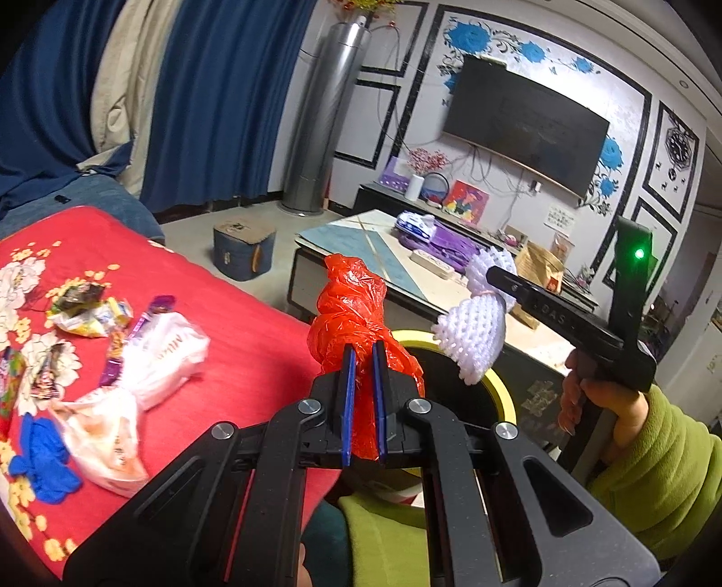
(1) Tell me the distance between the camera and point 504,194. Answer in feet. Round it. Return JSON.
Solution: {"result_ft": 6}
(2) Between point 232,157 and point 136,397, which is at greater depth? Return JSON.
Solution: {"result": "point 232,157"}
(3) I want the one farther from the camera, point 274,211 or point 503,83. Return JSON.
Solution: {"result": "point 274,211"}
(4) distance camera point 283,184
Answer in feet. Round it. Return JSON.
Solution: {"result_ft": 8}
(5) Can you tell how far point 563,221 is from the camera? Answer in feet. Round it. Return JSON.
Solution: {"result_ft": 6}
